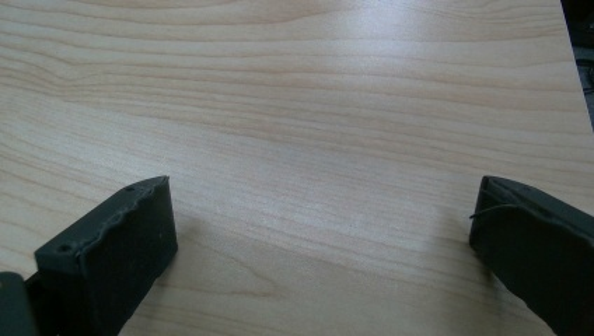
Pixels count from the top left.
the point at column 254, row 102 camera range - 0.121 meters
the point at column 38, row 209 camera range - 0.102 meters
the point at column 322, row 270 camera range - 0.092 meters
the point at column 367, row 224 camera range - 0.098 meters
the point at column 174, row 62 camera range - 0.132 meters
